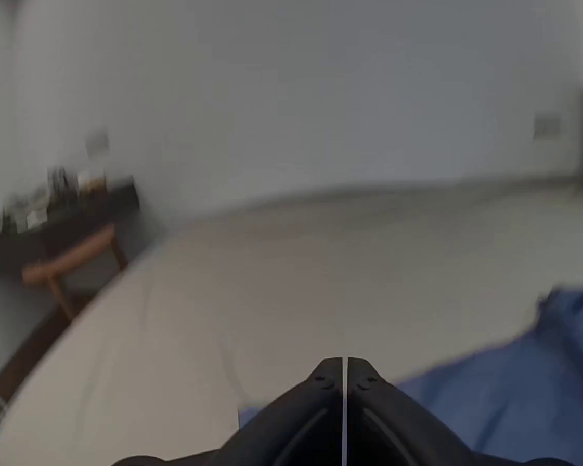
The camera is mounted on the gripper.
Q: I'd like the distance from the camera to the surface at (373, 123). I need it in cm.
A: 110.5
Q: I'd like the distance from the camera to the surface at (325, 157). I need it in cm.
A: 119.1
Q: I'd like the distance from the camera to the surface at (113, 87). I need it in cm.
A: 118.8
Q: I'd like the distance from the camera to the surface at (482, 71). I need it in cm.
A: 93.2
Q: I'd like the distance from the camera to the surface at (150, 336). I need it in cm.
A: 56.7
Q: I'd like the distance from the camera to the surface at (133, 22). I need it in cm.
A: 105.3
